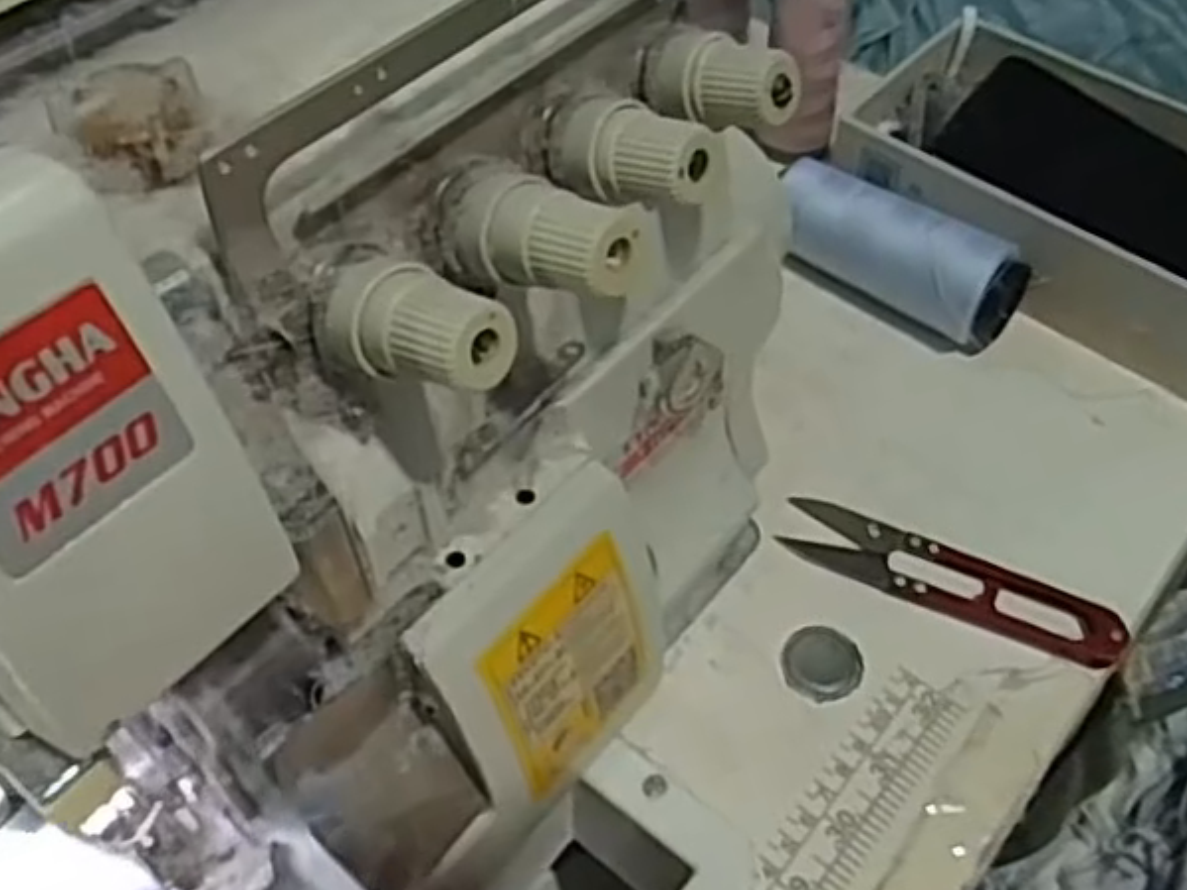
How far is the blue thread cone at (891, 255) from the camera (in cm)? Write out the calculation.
Edges: (783, 184), (1020, 303)
Physical size ≈ 10.9 cm
Size in pixels = √((1020 - 783)² + (303 - 184)²) = 265 px
Focal length ≈ 1220 px
Depth = focal length × physical size / size in pixels = 1220 × 10.9 / 265 = 50.2 cm
